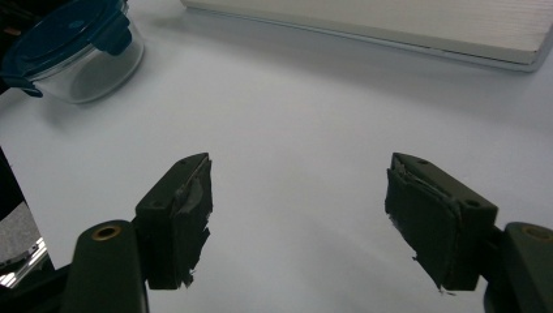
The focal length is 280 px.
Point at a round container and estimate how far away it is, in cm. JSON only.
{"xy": [73, 58], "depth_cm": 28.4}
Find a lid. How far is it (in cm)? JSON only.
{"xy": [89, 22], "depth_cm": 28.9}
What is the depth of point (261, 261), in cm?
16.9
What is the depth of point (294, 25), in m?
0.28
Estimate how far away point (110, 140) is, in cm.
28.2
